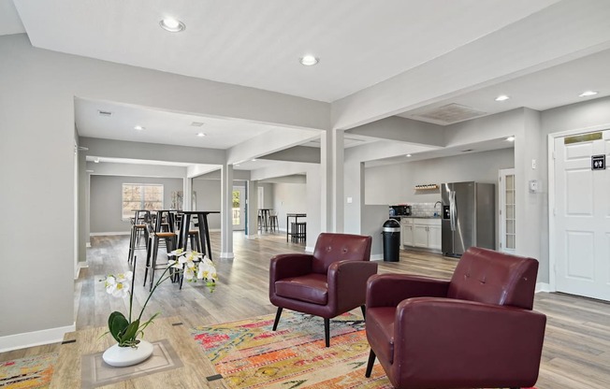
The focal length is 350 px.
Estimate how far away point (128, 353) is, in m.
1.555
